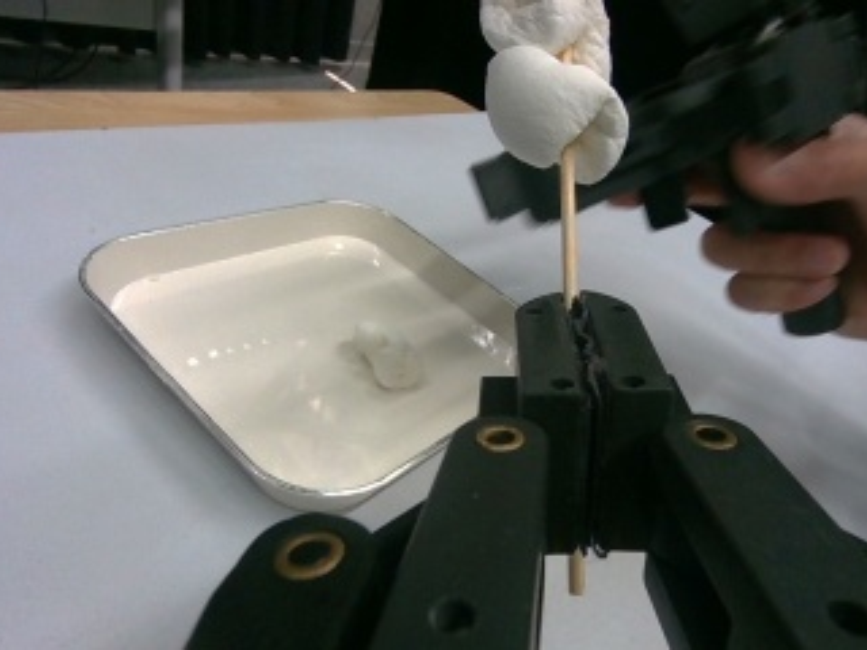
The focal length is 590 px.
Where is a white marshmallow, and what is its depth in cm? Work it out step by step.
Pixel: (386, 348)
Opposite edges: (369, 323), (408, 385)
Size in the image = √((408 − 369)² + (385 − 323)²) = 73 px
Real size ≈ 3.1 cm
Depth = focal length × real size / size in the image = 590 × 3.1 / 73 = 25.1 cm
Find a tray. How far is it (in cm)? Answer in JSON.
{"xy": [237, 296], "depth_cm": 25.4}
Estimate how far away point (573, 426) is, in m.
0.079
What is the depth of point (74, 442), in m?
0.180
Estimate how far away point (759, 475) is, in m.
0.065
